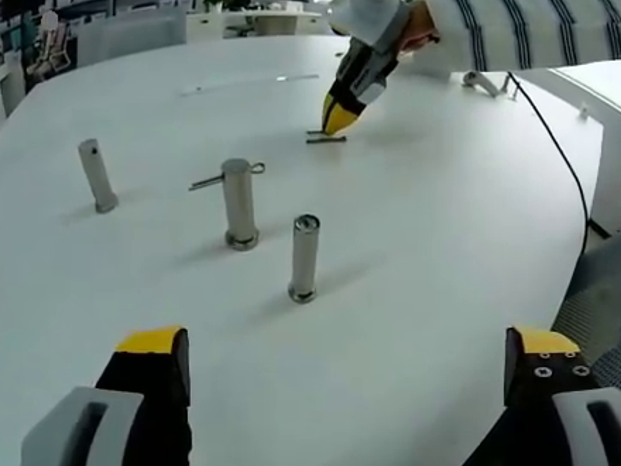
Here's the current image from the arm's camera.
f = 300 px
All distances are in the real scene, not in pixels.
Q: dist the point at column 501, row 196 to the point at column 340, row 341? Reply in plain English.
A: 27.0 centimeters or so.
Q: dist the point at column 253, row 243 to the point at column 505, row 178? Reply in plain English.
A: 33.8 centimeters or so.
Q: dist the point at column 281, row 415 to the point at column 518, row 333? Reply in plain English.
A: 12.1 centimeters or so.
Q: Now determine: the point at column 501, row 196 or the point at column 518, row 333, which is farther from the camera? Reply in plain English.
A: That would be the point at column 501, row 196.
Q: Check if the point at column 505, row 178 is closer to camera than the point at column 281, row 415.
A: no
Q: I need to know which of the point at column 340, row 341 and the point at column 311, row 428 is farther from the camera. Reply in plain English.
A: My answer is the point at column 340, row 341.
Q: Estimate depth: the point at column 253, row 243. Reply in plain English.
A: I'd estimate 22.1 centimeters.
